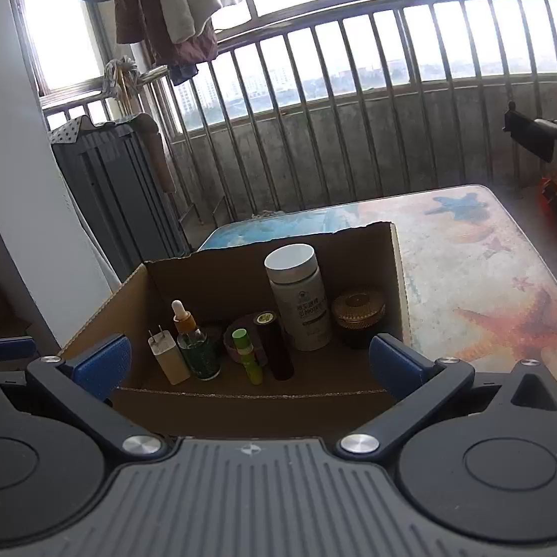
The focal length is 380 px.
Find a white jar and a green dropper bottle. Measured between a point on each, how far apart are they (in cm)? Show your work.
White jar: at (300, 297), depth ≈ 37.9 cm
Green dropper bottle: at (197, 347), depth ≈ 39.4 cm
Gap in the image plane ≈ 12.3 cm
Depth gap = 39.4 − 37.9 = 1.5 cm
Distance = √(gap in the image plane² + depth gap²) = √(12.3² + 1.5²) = 12.4 cm
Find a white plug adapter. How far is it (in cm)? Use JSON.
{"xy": [168, 360], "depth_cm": 40.4}
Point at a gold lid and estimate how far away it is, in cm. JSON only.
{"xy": [357, 312], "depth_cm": 37.1}
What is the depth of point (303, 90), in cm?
152.0
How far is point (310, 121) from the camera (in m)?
1.574
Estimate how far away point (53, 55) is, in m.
1.682
